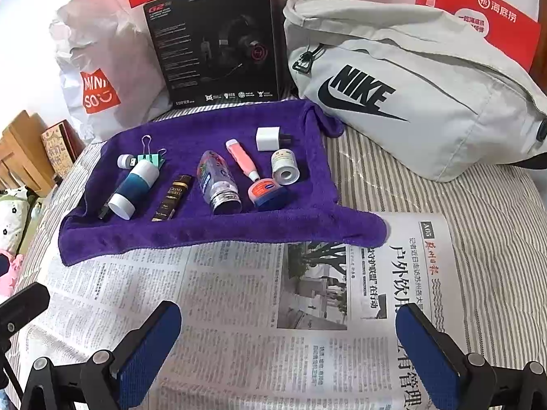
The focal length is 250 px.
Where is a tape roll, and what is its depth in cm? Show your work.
Location: (285, 167)
Opposite edges: (272, 171), (297, 163)
Apparent size = sqrt((297 - 272)**2 + (171 - 163)**2) = 26 px
Actual size ~ 2.8 cm
Distance = focal length * actual size / apparent size = 250 * 2.8 / 26 = 26.9 cm
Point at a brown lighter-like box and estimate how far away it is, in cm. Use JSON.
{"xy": [173, 198], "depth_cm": 27.0}
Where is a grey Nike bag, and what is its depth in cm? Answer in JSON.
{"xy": [418, 87], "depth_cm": 21.6}
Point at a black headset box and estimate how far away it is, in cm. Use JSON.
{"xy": [217, 42], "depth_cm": 30.5}
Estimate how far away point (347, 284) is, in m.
0.22
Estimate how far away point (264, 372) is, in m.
0.18
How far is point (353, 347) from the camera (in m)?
0.19
